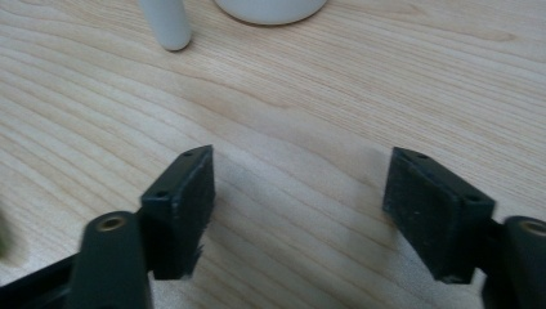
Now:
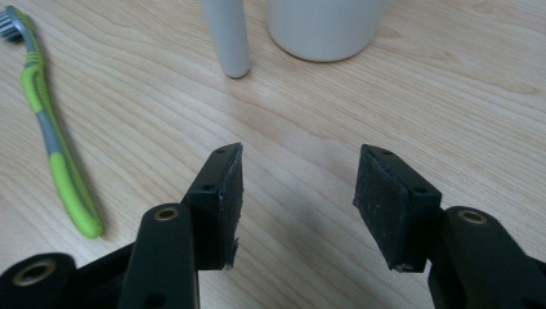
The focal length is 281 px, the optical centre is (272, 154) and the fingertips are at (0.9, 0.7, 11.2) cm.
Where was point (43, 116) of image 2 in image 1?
out of view
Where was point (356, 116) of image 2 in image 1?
[320, 80]
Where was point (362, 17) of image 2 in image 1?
out of view
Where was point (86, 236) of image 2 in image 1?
out of view
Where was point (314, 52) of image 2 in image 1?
[266, 14]
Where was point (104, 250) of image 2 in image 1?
[7, 277]
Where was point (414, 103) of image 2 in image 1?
[384, 61]
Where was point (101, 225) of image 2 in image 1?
[1, 245]
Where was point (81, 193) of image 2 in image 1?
out of view
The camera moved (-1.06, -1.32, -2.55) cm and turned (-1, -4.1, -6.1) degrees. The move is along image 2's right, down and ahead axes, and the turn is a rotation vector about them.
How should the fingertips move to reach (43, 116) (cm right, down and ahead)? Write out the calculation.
In image 1: out of view, so can't triangulate
Estimated depth ≈ 14.7 cm
Right of the camera = (x - centre x) × depth / focal length = (43 - 272) × 14.7 / 281 = -12.0 cm
Down from the camera = (y - centre y) × depth / focal length = (116 - 154) × 14.7 / 281 = -2.0 cm
Offset = (right, down, depth) - fingertips = (-12.0, -2.0, 14.7) - (0.9, 0.7, 11.2) = (-12.9, -2.7, 3.5) cm
If I closed now, would that point be between the fingertips? no
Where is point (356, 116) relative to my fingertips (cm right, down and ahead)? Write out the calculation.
In image 1: (320, 80)
Lens distortion: small
With the camera's turn undone = (320, 80) rotated by (1, 4.1, 6.1) degrees = (349, 80)
Parallax in y = 80 - 116 = -36 px
Pixels from centre = 80 - 154 = -74 px
Depth = (focal length × move down - pixels from centre × move ahead) / parallax = (281 × (-1.32) - (-74) × (-2.55)) / (-36) = (-370.92 - 188.7) / (-36) = -559.62 / (-36) = 15.5 cm
Right of the camera = (x - centre x) × depth / focal length = (356 - 272) × 15.5 / 281 = 4.6 cm
Down from the camera = (y - centre y) × depth / focal length = (116 - 154) × 15.5 / 281 = -2.1 cm
Offset = (right, down, depth) - fingertips = (4.6, -2.1, 15.5) - (0.9, 0.7, 11.2) = (3.7, -2.8, 4.3) cm
If I closed now, would that point be between the fingertips? no
